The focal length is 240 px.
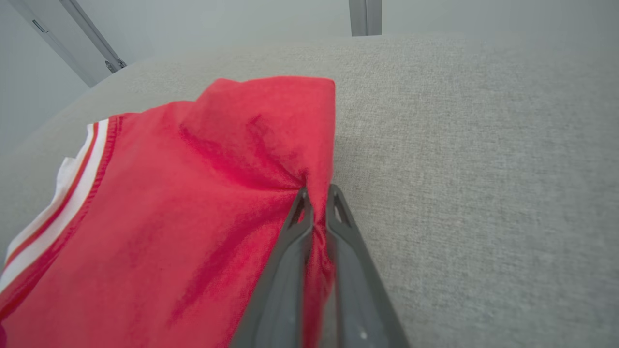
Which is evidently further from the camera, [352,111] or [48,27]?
[48,27]

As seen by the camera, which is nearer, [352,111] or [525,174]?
[525,174]

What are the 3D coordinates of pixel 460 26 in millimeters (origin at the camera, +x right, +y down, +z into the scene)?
(314, -304, 481)

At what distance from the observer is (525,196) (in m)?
0.12

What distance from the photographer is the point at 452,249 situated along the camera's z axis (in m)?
0.11

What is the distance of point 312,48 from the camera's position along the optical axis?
286 mm

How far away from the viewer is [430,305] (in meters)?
0.10

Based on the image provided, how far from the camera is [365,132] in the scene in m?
0.17

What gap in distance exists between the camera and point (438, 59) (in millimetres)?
209

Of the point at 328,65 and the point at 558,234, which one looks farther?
the point at 328,65

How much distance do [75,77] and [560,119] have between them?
1.07 meters

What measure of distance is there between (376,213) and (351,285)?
0.233ft

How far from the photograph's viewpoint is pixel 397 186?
0.13 meters

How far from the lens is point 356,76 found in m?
0.22

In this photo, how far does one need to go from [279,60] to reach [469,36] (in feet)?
0.65

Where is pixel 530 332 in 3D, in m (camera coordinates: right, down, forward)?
(0.084, 0.061, 0.086)

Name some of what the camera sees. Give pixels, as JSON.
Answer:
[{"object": "red garment", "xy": [202, 202]}]

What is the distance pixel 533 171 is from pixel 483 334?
89 mm
